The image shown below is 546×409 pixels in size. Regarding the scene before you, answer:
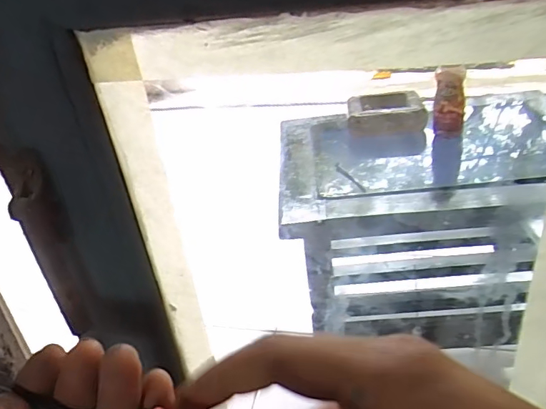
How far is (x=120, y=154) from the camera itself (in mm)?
231

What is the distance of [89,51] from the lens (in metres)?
0.205

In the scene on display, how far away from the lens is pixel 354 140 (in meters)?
0.934

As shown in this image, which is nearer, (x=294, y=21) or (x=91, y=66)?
(x=294, y=21)

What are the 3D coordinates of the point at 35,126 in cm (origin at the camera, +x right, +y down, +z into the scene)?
(-10.9, -3.6, 22.2)

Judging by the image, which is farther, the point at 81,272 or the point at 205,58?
the point at 81,272

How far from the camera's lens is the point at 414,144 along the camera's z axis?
2.814 feet

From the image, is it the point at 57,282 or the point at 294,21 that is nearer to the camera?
the point at 294,21

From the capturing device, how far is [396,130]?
91.5 centimetres

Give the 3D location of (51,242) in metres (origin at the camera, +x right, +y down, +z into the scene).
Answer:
(-0.111, 0.019, 0.243)

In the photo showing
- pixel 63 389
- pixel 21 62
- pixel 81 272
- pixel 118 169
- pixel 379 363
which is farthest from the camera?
pixel 81 272

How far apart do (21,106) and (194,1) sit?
0.099m

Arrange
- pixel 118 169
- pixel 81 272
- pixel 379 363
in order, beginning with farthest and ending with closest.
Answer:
pixel 81 272
pixel 118 169
pixel 379 363

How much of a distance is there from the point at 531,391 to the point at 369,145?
2.212ft

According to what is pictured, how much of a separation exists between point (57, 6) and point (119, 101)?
0.044 m

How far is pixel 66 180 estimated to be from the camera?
236 millimetres

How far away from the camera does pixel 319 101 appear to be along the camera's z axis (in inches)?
104.16

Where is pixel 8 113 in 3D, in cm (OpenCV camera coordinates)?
(-12.1, -4.2, 22.1)

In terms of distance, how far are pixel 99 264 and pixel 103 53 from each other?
0.376 ft

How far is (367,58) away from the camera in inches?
7.21

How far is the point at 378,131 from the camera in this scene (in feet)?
3.042

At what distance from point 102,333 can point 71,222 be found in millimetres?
71

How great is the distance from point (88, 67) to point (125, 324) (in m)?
0.146
